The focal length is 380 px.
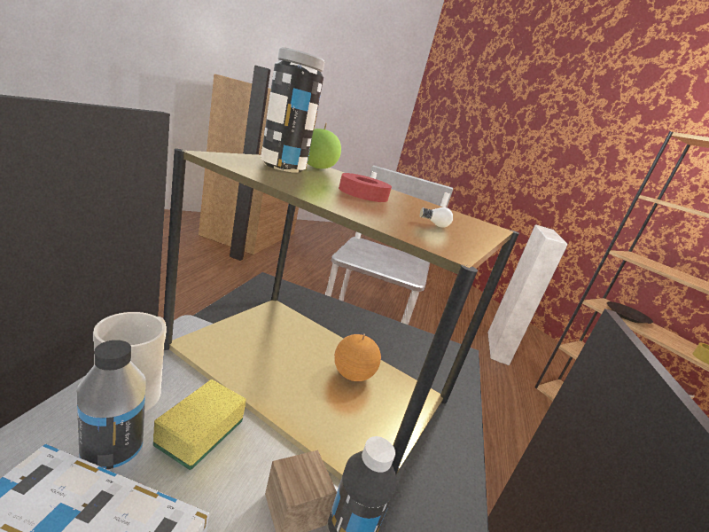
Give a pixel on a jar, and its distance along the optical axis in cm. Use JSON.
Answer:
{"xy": [292, 110], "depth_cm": 48.7}

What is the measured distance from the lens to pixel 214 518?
0.380 m

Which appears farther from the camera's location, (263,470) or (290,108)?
(290,108)

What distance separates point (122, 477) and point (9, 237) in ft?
1.679

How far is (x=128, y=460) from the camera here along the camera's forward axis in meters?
0.396

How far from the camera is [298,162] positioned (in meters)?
0.521

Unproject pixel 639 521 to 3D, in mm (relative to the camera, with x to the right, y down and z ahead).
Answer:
(359, 322, 475)

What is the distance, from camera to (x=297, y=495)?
36.8cm

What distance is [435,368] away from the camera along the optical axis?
0.352 meters

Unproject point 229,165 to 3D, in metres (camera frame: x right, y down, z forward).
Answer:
(-0.155, -0.125, 0.469)

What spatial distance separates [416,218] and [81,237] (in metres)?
0.699

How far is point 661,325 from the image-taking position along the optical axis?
2084mm

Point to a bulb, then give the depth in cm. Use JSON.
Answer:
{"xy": [438, 215], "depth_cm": 42.6}

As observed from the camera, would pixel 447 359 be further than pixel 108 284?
No

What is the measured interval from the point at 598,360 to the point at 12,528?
2.720ft

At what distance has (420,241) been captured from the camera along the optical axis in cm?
36.0

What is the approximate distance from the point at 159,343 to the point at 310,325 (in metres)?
0.317

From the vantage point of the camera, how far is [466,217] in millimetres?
537

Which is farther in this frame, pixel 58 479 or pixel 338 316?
pixel 338 316

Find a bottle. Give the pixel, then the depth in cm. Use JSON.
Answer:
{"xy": [112, 409], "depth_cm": 35.6}
